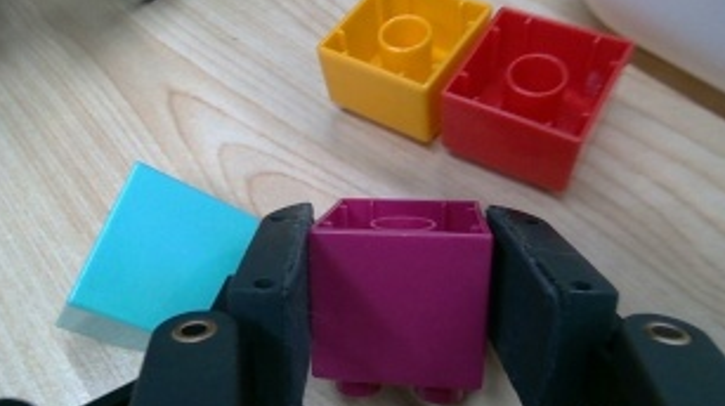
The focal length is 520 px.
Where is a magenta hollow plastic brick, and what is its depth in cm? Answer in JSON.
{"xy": [397, 296], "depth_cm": 8.3}
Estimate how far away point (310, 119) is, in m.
0.145
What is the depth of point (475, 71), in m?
0.119
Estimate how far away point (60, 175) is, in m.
0.149
